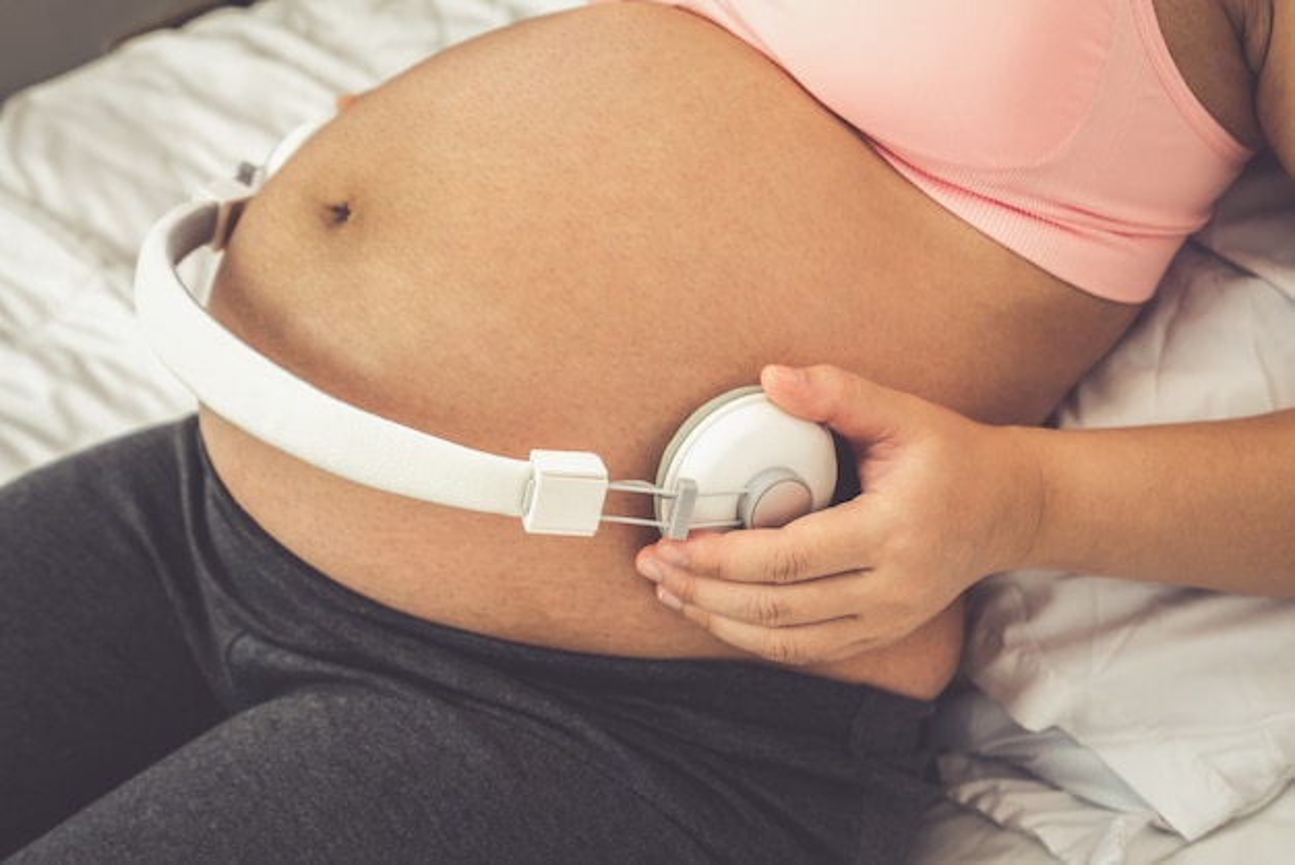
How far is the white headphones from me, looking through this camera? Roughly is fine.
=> 0.63 meters.
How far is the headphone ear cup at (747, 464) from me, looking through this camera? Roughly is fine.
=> 0.66 meters.
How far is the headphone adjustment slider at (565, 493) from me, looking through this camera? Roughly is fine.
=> 0.63 meters.
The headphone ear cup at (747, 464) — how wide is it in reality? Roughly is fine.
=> 0.06 meters.
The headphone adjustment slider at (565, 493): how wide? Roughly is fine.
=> 0.03 meters.
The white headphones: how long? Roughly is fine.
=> 0.24 meters.
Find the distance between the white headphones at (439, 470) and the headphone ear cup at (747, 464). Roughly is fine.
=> 0.10 meters.
